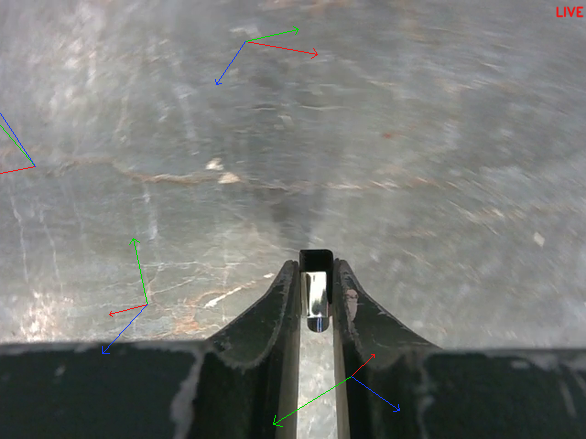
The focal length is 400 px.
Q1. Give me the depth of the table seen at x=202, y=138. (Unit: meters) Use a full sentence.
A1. The camera depth at the table seen at x=202, y=138 is 0.144 meters.

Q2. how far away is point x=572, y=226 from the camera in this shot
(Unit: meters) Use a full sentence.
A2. The camera depth at point x=572, y=226 is 0.198 meters.

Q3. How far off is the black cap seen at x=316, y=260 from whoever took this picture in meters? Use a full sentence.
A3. The distance from the camera to the black cap seen at x=316, y=260 is 0.142 meters.

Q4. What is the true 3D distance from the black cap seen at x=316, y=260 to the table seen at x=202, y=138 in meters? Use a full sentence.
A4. The distance from the black cap seen at x=316, y=260 to the table seen at x=202, y=138 is 0.060 meters.

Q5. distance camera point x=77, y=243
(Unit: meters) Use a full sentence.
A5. The depth of point x=77, y=243 is 0.155 meters.

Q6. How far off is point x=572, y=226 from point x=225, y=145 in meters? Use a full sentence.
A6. The distance of point x=225, y=145 from point x=572, y=226 is about 0.183 meters.

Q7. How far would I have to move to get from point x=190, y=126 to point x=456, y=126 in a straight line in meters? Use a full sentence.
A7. Point x=456, y=126 lies at a distance from point x=190, y=126 of about 0.105 meters.

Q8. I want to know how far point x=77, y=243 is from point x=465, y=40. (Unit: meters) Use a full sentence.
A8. The direct distance between point x=77, y=243 and point x=465, y=40 works out to 0.165 meters.

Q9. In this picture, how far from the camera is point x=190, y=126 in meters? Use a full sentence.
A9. Point x=190, y=126 appears at a camera distance of 0.142 meters.

